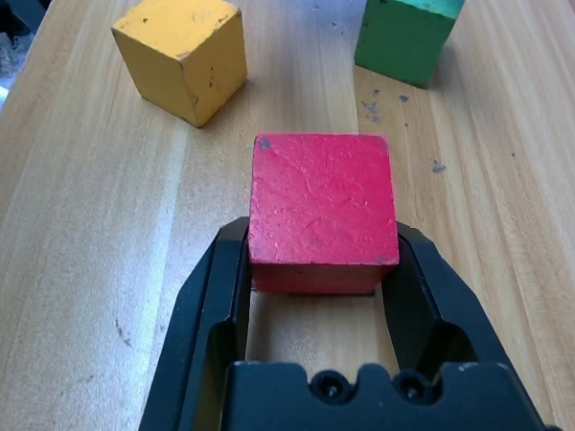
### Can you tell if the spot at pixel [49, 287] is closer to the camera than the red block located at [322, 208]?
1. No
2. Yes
1

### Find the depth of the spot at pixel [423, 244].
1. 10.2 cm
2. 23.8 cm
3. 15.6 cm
1

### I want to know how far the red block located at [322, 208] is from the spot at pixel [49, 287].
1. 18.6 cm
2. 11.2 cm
2

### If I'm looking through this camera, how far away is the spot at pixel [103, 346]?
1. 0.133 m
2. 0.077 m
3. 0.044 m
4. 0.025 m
1

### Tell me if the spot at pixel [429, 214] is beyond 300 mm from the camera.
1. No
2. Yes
1

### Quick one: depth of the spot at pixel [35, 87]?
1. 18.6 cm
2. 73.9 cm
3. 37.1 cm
1

